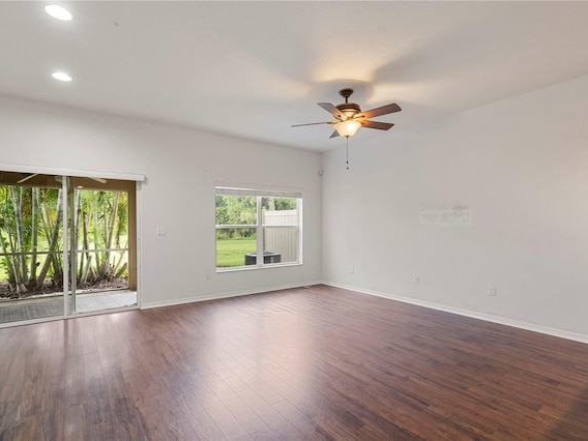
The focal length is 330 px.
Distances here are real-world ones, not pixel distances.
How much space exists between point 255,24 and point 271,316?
3.53m

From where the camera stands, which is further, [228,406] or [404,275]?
[404,275]

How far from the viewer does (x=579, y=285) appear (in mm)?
3625

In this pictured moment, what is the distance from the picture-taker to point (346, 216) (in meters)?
6.55

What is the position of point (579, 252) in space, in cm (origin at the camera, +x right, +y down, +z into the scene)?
(314, 35, 363)

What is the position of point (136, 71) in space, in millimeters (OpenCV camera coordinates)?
(-1634, -1538, 3425)

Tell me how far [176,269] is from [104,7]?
3.78 m

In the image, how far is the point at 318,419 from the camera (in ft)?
7.21

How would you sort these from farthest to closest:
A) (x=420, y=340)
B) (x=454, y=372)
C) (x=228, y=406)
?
(x=420, y=340) > (x=454, y=372) > (x=228, y=406)

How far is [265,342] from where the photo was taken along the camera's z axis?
3634 mm

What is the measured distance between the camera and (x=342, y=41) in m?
2.85

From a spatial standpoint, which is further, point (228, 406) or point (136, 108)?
point (136, 108)

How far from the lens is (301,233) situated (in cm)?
693

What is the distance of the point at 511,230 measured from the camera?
4.16 m

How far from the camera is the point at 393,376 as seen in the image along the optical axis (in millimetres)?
2796

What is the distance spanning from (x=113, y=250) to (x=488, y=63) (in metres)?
5.67

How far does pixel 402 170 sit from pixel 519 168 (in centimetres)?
174

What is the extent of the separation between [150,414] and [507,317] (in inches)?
164

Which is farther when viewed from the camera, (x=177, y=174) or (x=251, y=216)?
(x=251, y=216)

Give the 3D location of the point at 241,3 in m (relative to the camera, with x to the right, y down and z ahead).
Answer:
(-0.37, -1.54, 2.35)

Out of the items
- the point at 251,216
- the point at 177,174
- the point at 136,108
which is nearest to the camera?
the point at 136,108

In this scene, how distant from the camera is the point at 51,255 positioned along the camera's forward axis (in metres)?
4.55

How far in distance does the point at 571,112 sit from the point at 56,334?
641cm
